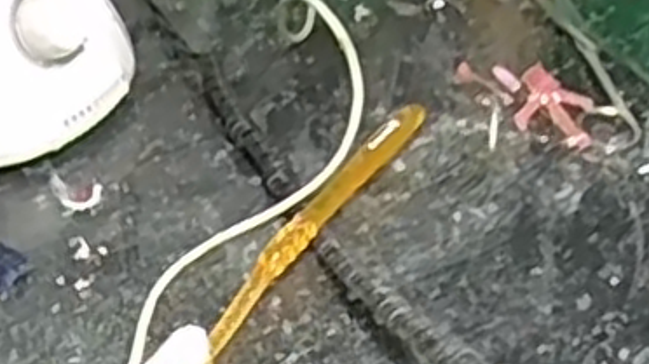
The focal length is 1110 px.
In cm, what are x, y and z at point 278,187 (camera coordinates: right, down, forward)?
(-1.9, 0.2, 46.1)

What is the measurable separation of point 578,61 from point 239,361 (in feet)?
0.759

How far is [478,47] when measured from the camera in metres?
0.544

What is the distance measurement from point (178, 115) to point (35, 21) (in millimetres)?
82

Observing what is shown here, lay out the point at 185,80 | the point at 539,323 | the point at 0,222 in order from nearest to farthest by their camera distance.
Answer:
the point at 539,323 < the point at 0,222 < the point at 185,80

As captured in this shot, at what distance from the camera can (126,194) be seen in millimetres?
470

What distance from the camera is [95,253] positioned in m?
0.441

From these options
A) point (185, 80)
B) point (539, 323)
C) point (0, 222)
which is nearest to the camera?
point (539, 323)

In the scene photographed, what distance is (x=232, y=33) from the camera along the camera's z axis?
566 mm

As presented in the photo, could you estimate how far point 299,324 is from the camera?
0.410 meters

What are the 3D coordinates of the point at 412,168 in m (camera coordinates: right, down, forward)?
(0.037, -0.006, 0.478)

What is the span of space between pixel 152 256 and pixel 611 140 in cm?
20.1

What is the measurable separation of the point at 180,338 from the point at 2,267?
0.094m

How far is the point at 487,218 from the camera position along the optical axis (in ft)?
1.484

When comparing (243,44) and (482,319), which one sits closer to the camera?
(482,319)

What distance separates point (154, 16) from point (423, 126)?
166mm

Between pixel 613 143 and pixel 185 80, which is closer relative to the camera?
pixel 613 143

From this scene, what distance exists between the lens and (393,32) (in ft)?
1.843

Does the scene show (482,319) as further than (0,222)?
No

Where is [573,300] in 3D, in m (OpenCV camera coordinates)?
(0.090, 0.044, 0.417)

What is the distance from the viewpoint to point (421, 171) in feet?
1.561

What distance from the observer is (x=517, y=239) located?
444 mm

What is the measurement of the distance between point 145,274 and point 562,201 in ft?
0.558
